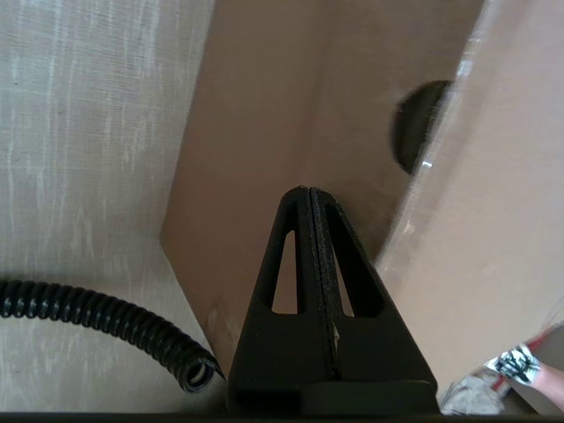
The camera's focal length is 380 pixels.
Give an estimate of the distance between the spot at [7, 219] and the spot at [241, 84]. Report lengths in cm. Straight line: 15.1 cm.
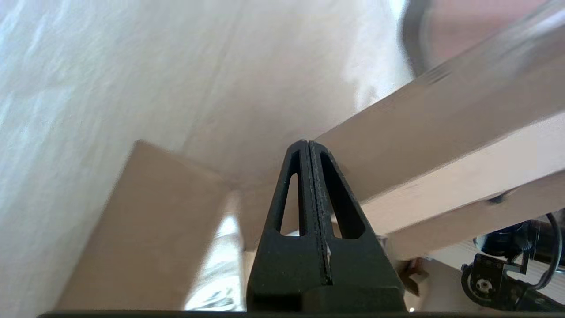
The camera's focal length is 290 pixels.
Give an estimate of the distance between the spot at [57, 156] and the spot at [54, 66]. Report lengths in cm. Straight line: 7.0 cm.
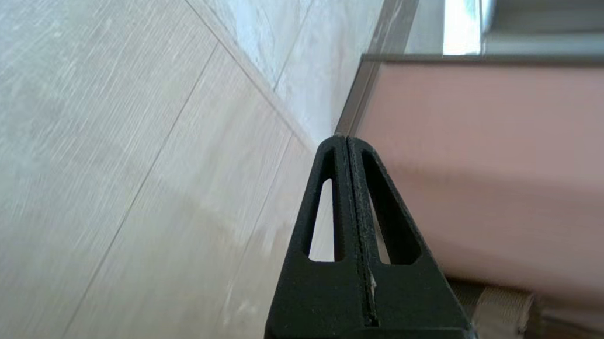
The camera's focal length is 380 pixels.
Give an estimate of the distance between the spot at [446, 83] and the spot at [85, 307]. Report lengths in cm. Straight line: 54.1 cm.
